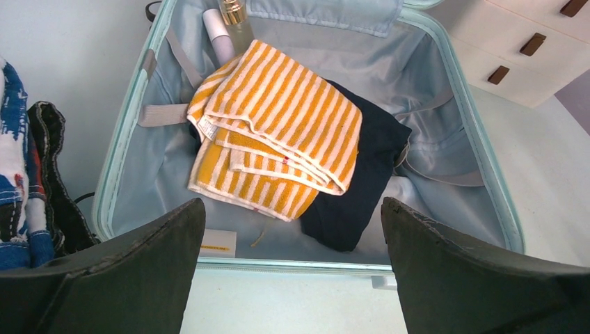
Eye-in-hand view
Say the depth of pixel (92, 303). Pixel (92, 303) sits about 6.7 cm away.
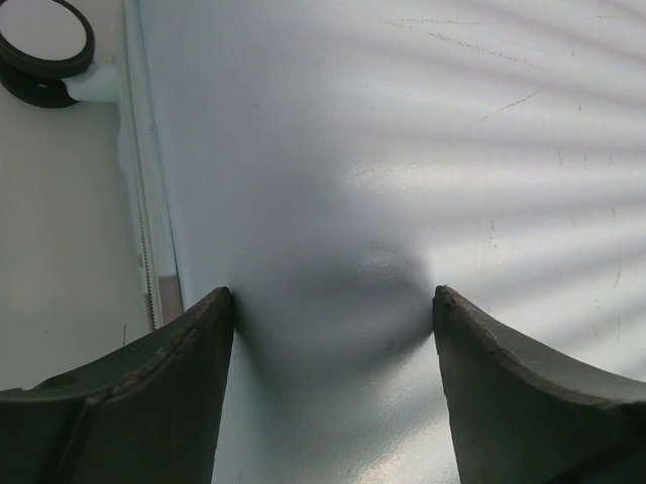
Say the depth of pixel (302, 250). Pixel (302, 250) sits about 12.8 cm away.
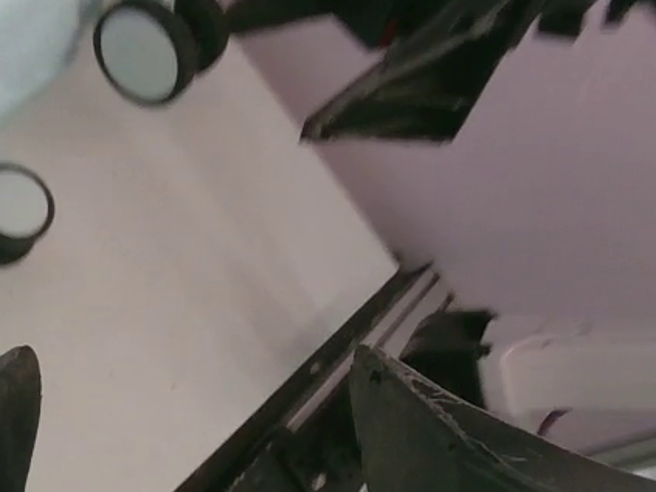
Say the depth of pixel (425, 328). Pixel (425, 328) sits about 55.0 cm away.
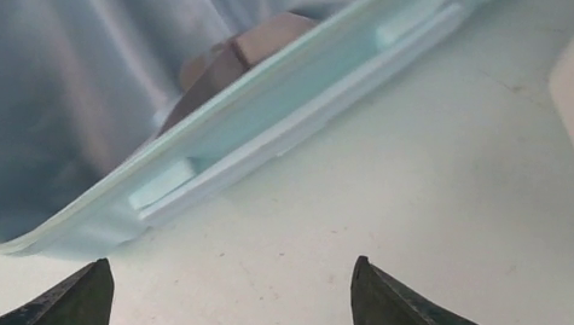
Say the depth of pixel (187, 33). Pixel (187, 33) sits about 43.6 cm away.
